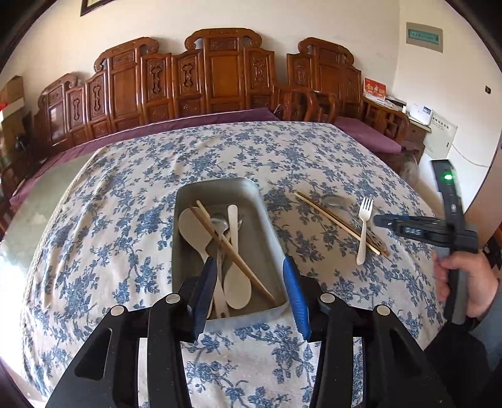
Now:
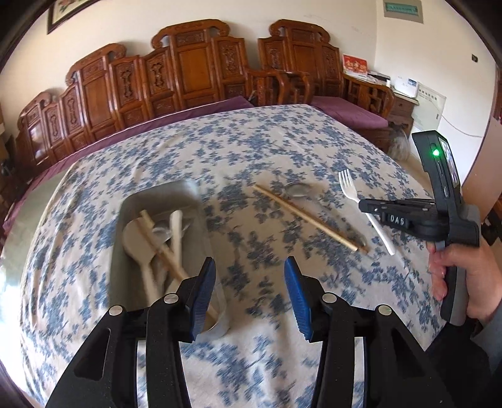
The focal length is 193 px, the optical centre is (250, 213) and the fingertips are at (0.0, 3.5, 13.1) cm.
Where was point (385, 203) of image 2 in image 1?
[399, 218]
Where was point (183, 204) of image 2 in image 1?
[236, 200]
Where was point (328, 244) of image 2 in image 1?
[358, 246]
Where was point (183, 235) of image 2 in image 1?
[239, 228]
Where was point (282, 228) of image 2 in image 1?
[322, 230]
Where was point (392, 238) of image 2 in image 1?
[406, 247]
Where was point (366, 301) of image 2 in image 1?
[388, 294]
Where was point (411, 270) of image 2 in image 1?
[421, 274]
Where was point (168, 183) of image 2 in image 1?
[220, 179]
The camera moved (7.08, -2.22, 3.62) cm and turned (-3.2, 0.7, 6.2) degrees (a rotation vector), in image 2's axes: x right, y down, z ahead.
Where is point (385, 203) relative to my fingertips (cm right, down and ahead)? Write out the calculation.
Same point in image 1: (399, 218)
Lens distortion: too large to triangulate
Estimated depth ≈ 19.6 cm
Right of the camera ≈ 16.6 cm
Down from the camera ≈ -1.2 cm
From the fingertips = (right, down, depth) − fingertips = (16.6, -1.2, 19.6) − (0.0, 3.5, 13.1) = (16.6, -4.7, 6.5) cm
Would the fingertips close on that exact spot? no
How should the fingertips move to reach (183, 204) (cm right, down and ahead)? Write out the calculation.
Same point in image 1: (236, 200)
Lens distortion: small
Corrected for the turn = (236, 200) rotated by (3.2, -0.7, -6.2) degrees = (232, 191)
Parallax in x = 232 − 183 = 49 px
Pixels from centre = 232 − 250 = -18 px
Depth = (focal length × move right − pixels from centre × move ahead) ÷ parallax = (193 × 7.08 − (-18) × 3.62) ÷ 49 = (1366.44 − (-65.16)) ÷ 49 = 1431.6 ÷ 49 = 29.2 cm
Right of the camera ≈ -10.6 cm
Down from the camera ≈ -1.5 cm
From the fingertips = (right, down, depth) − fingertips = (-10.6, -1.5, 29.2) − (0.0, 3.5, 13.1) = (-10.6, -5.0, 16.1) cm
Would the fingertips close on that exact spot? no
